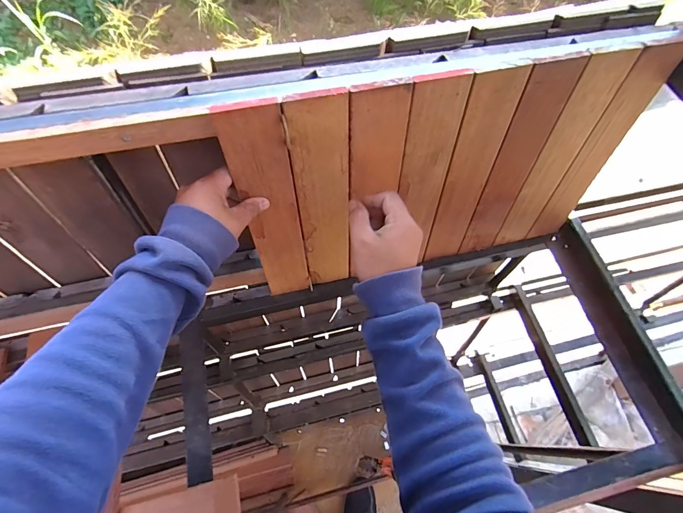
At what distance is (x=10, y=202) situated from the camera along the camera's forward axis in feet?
1.407

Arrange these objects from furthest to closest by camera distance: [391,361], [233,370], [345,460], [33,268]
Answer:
[345,460], [233,370], [33,268], [391,361]

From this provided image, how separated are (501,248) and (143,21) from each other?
261.0 cm

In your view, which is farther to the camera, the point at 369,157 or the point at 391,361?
the point at 369,157

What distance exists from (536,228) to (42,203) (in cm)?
75.0

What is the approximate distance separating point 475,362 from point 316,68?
3.282ft

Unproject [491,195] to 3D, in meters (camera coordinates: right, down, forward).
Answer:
(0.225, -0.092, 0.533)

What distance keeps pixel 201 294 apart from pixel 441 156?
0.325 meters

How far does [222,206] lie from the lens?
37.2cm

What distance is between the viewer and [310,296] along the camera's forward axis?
24.33 inches

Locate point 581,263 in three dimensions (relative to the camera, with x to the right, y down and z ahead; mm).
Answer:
(423, 12, 627)

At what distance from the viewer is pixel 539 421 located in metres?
1.307

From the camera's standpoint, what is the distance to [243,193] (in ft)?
1.350

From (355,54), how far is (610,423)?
5.138 ft

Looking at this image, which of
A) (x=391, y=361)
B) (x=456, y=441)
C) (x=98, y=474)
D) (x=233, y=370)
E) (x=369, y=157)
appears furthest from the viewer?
(x=233, y=370)

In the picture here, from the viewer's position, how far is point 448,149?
1.445 feet

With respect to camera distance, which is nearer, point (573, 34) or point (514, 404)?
point (573, 34)

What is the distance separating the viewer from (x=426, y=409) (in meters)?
0.336

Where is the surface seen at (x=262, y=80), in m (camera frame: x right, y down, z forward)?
(-0.083, -0.184, 0.372)

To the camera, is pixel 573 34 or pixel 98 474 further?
pixel 573 34

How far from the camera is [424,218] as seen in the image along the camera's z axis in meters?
0.536

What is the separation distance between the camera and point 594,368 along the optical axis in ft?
4.530

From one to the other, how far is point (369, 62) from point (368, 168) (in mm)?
114
